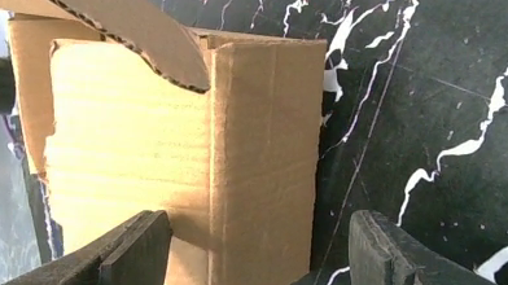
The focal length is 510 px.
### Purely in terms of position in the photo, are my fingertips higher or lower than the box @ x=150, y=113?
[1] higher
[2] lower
2

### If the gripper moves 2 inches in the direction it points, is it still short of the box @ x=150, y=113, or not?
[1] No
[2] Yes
1

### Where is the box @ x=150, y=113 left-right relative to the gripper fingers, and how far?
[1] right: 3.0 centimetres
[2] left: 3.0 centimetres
2

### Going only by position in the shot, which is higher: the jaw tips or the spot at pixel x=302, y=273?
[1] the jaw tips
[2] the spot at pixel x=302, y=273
1

